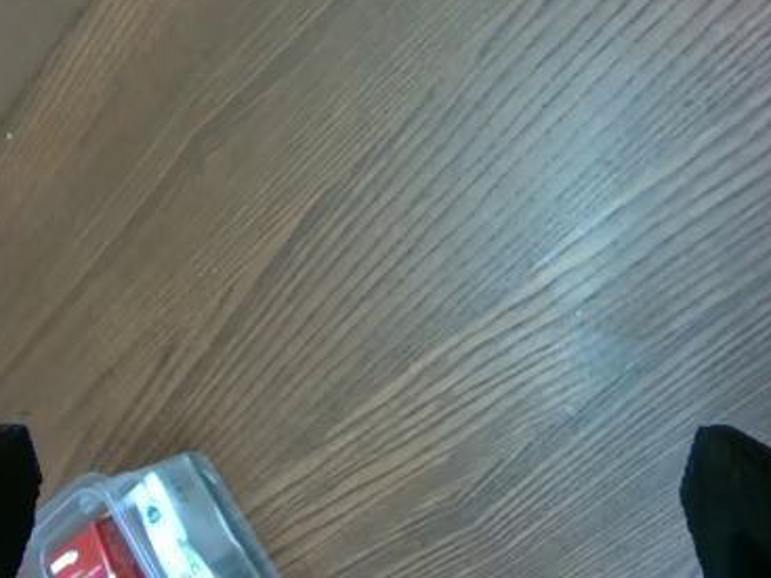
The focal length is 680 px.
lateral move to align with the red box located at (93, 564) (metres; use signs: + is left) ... 0.167
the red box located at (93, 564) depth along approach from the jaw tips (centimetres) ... 22.8
